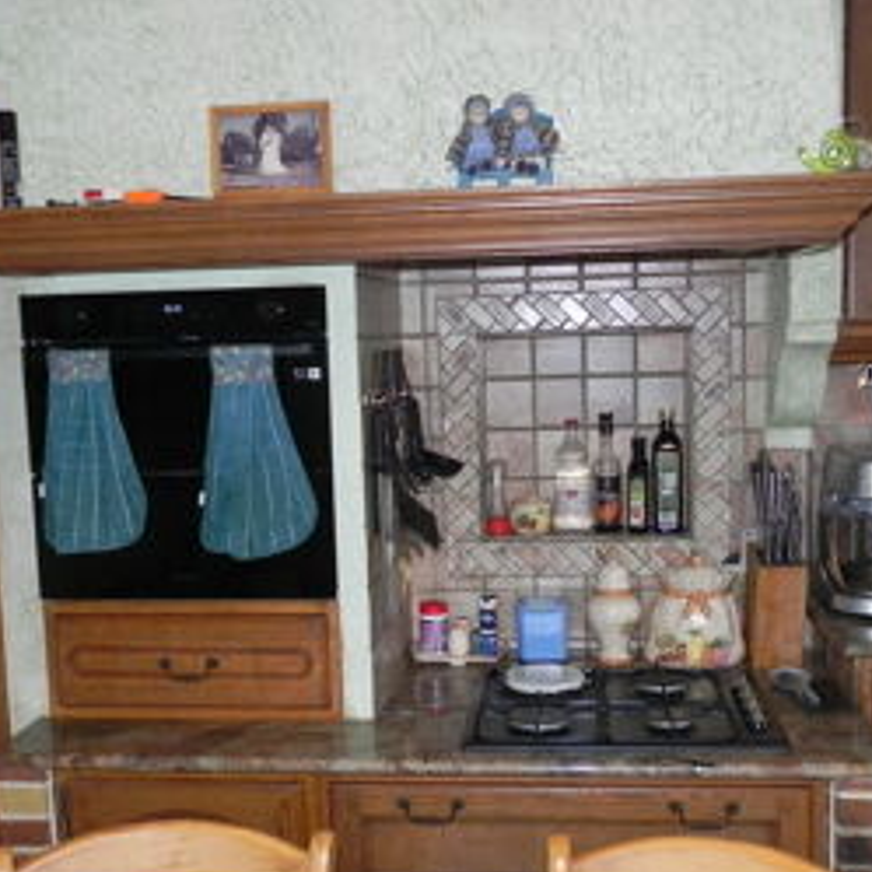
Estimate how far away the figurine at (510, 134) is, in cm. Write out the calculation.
Edges: (451, 143), (560, 143)
Real size ≈ 20.2 cm
Size in the image = 560 − 451 = 109 px
Focal length ≈ 1260 px
Distance = focal length × real size / size in the image = 1260 × 20.2 / 109 = 233.5 cm
